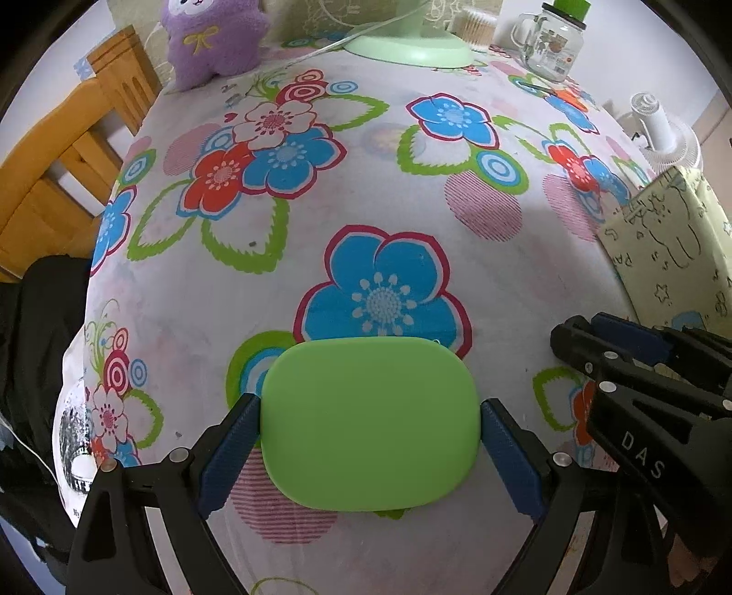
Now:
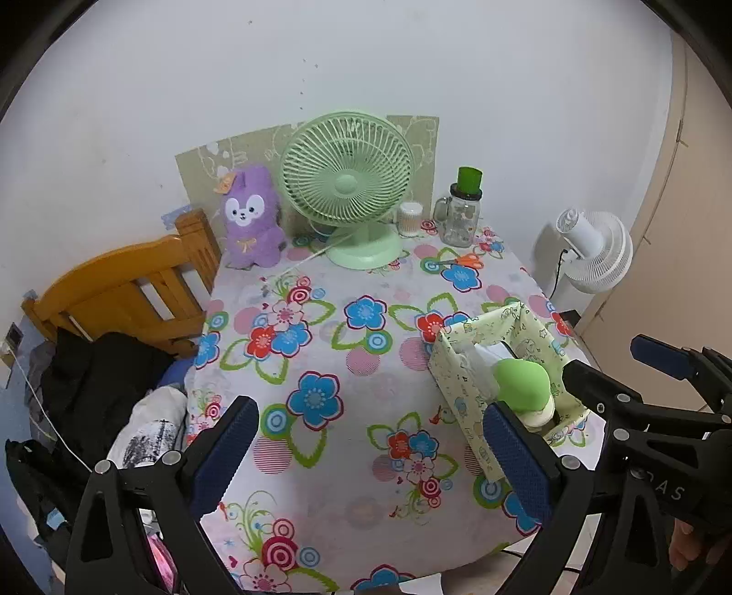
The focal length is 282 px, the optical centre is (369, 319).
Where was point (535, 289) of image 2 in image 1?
[645, 161]
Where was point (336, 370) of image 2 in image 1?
[429, 222]
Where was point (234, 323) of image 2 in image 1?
[165, 160]
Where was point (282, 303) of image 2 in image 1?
[266, 106]
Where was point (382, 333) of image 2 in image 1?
[502, 156]
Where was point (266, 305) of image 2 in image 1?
[232, 116]
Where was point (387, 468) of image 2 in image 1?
hidden
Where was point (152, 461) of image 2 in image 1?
[88, 452]
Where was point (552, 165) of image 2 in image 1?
out of view
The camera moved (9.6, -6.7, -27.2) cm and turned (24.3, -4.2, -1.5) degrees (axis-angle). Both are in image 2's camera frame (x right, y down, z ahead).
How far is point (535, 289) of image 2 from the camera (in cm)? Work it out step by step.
In image 1: (645, 161)
Lens distortion: too large to triangulate
Depth by eye ≈ 53.8 cm
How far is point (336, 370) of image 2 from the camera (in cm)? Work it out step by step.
In image 1: (429, 222)
Lens distortion: small
Corrected for the turn = (429, 222) rotated by (-24.3, 4.2, 1.5) degrees = (449, 346)
Parallax in x = 449 - 336 = 113 px
Pixels from centre = 449 - 369 = 80 px
Depth = (focal length × move right - pixels from centre × move ahead) / parallax = (282 × 9.6 - 80 × (-27.2)) / 113 = (2707.2 - (-2176)) / 113 = 4883.2 / 113 = 43.2 cm
